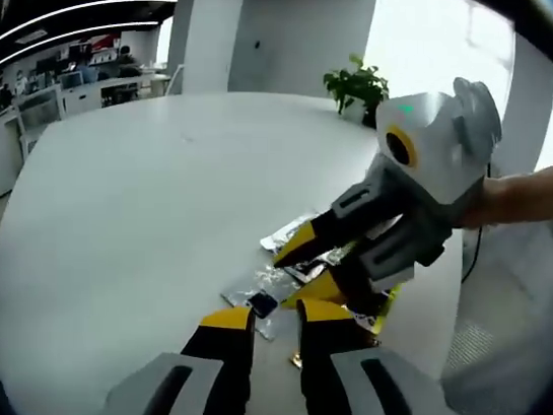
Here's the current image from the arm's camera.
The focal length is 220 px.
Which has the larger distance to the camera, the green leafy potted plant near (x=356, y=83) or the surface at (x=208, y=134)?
green leafy potted plant near (x=356, y=83)
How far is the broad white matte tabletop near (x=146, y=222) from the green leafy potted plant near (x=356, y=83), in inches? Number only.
41.3
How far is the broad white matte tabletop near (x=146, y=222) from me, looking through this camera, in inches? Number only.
8.8
